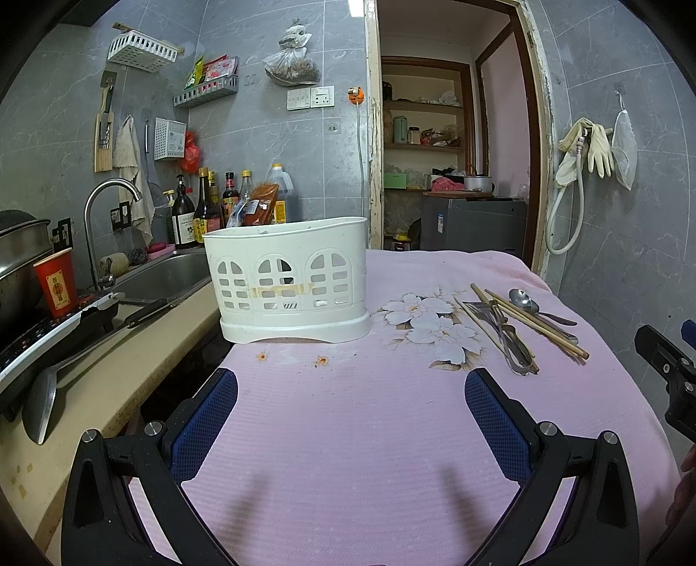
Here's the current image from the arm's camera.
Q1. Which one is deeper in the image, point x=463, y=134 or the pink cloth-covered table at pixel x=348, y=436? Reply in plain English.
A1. Of the pink cloth-covered table at pixel x=348, y=436 and point x=463, y=134, the more remote from the camera is point x=463, y=134.

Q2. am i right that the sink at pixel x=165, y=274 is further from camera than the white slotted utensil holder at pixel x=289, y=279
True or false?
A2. True.

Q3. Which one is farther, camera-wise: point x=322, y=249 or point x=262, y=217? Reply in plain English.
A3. Seen from the camera, of point x=322, y=249 and point x=262, y=217 the further one is point x=262, y=217.

